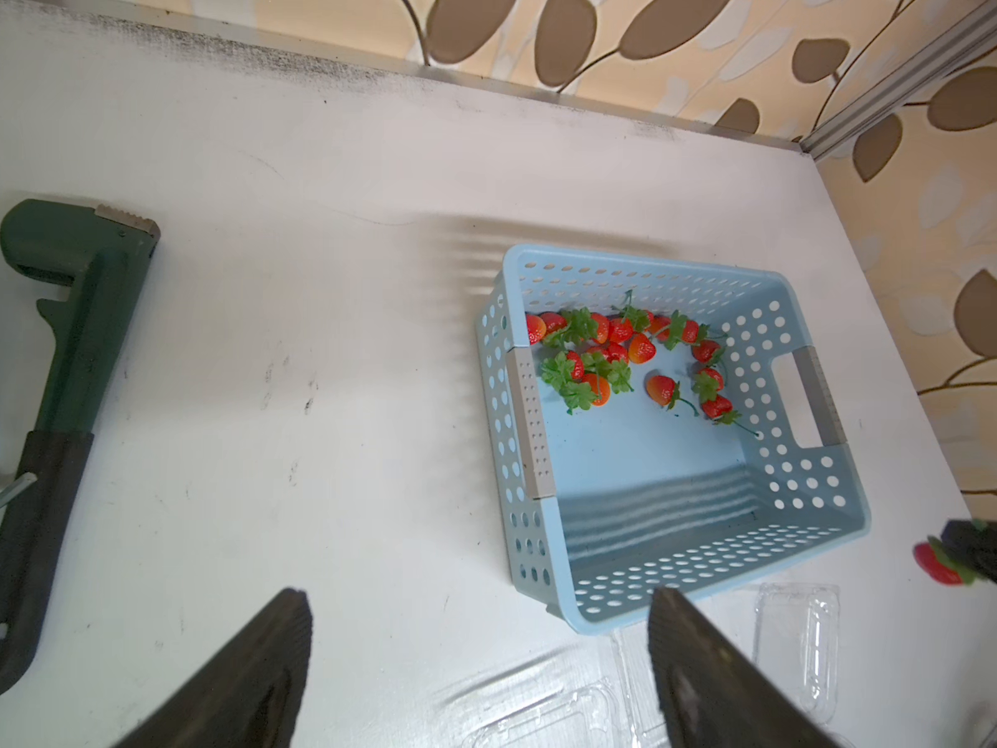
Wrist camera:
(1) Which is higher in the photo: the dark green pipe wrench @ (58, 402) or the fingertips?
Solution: the dark green pipe wrench @ (58, 402)
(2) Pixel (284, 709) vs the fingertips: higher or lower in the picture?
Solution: lower
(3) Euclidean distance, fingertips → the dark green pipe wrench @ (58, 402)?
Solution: roughly 9.5 in
